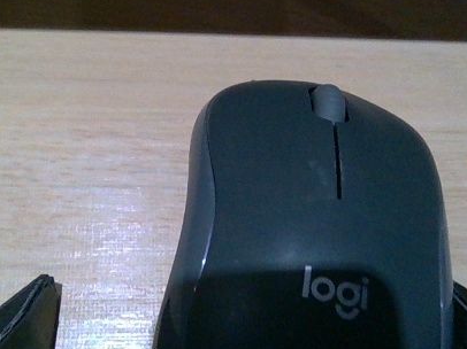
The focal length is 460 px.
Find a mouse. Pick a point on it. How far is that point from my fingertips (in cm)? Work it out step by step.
Where the fingertips would meet: pixel (237, 295), depth ≈ 10.0 cm
Mouse: pixel (301, 341), depth ≈ 8.0 cm
Forward = object depth - fingertip depth = 8.0 - 10.0 = -2.0 cm
Right of the fingertips ≈ 1.0 cm
Down from the fingertips ≈ 0.4 cm
Distance = sqrt(forward^2 + right^2 + down^2) = sqrt((-2.0)^2 + 1.0^2 + 0.4^2) = 2.3 cm
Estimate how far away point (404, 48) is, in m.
0.157
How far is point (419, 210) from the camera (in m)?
0.096
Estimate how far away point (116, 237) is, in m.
0.117
